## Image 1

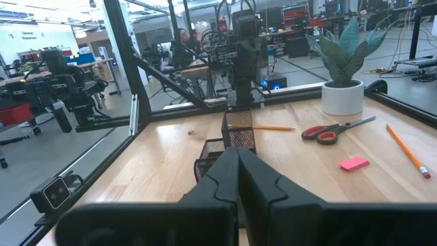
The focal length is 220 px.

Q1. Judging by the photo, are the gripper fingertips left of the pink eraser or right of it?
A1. left

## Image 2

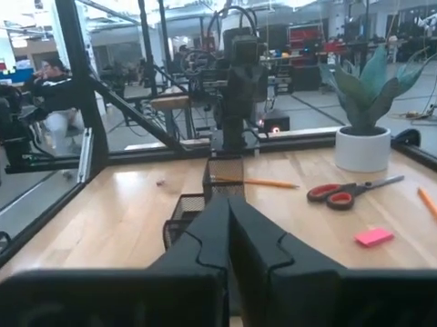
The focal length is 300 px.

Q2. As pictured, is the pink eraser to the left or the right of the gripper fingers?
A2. right

